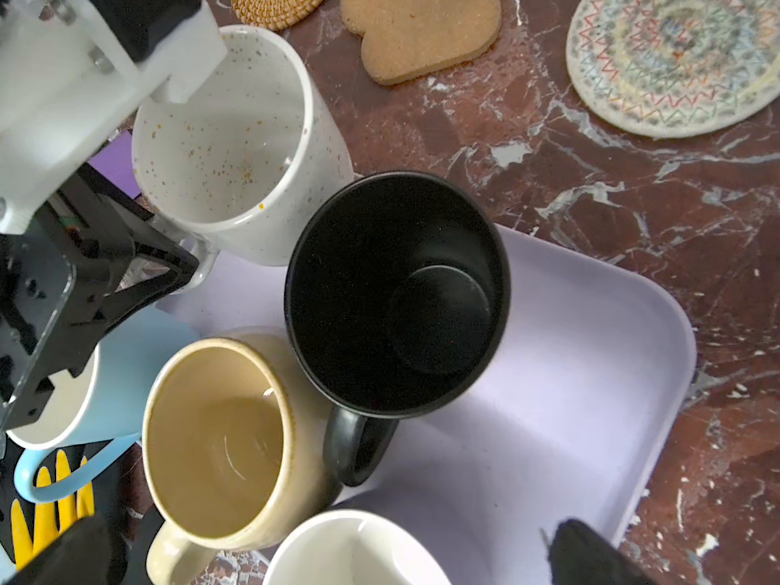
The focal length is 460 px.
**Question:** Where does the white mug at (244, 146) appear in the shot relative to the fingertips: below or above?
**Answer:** Above.

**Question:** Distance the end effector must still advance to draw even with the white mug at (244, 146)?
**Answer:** 21.8 centimetres.

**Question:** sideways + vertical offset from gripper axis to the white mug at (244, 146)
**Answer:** Left 4.2 centimetres; up 2.8 centimetres.

